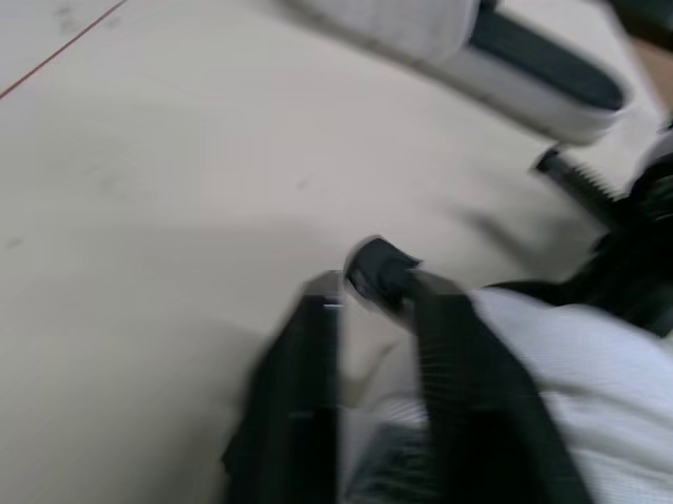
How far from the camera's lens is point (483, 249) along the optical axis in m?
0.185

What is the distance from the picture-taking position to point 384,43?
0.261m

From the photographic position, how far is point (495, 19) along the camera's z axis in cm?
28.2

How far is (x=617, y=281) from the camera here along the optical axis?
13.8 cm

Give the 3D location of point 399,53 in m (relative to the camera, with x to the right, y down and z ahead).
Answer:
(0.039, -0.127, 0.262)

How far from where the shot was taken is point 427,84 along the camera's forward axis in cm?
26.0

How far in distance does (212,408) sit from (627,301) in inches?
5.31

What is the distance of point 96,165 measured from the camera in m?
0.152

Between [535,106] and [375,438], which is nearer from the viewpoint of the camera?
[375,438]

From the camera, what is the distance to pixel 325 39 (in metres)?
0.257

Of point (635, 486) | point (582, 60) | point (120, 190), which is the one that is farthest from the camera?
point (582, 60)

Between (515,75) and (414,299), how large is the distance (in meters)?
0.219

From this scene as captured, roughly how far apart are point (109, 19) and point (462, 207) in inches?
7.94

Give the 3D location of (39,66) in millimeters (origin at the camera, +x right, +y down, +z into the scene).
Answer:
(-129, -80, 176)

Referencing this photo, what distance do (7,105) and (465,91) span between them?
241 millimetres

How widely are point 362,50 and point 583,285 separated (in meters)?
0.196

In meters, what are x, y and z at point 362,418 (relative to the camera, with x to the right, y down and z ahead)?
(0.005, 0.036, 0.090)

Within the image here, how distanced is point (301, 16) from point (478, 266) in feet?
0.660

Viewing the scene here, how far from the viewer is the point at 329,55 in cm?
24.7

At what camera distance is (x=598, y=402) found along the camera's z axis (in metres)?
0.084

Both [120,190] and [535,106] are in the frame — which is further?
[535,106]

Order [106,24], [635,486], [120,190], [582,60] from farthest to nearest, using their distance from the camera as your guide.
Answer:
[582,60]
[106,24]
[120,190]
[635,486]

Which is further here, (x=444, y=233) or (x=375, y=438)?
(x=444, y=233)
